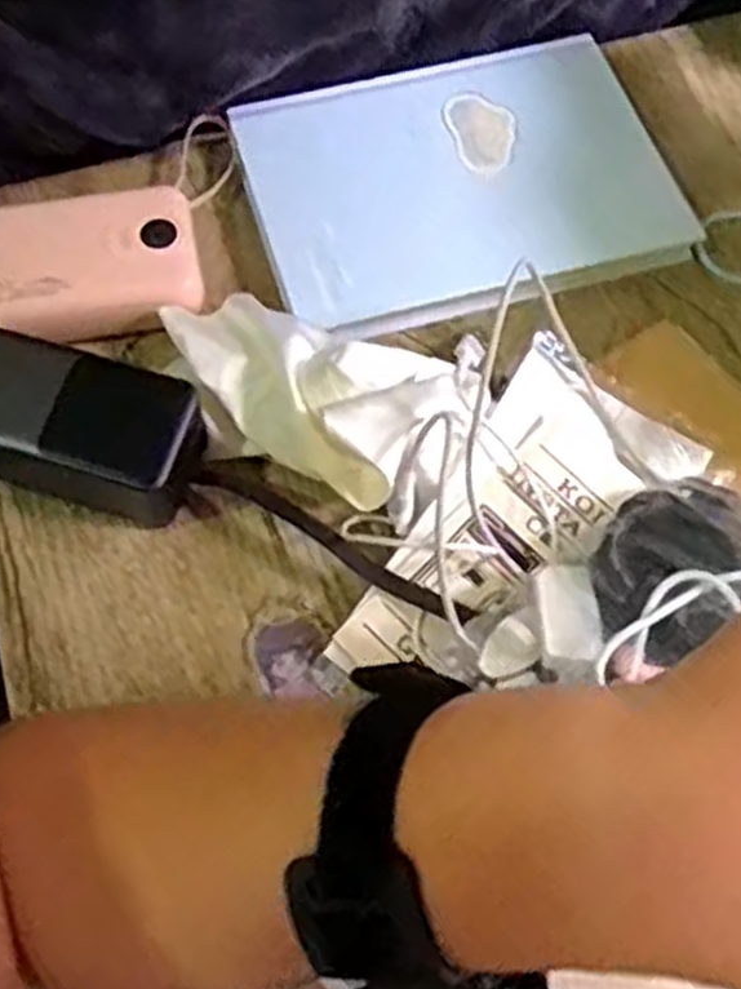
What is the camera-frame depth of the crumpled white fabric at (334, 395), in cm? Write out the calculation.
Edges: (160, 315), (471, 420)
Actual size across the view ≈ 14.3 cm
Size in the image = √((471 − 160)² + (420 − 315)²) = 328 px
Focal length ≈ 1010 px
Distance from the camera = focal length × actual size ÷ size in the image = 1010 × 14.3 ÷ 328 = 44.0 cm
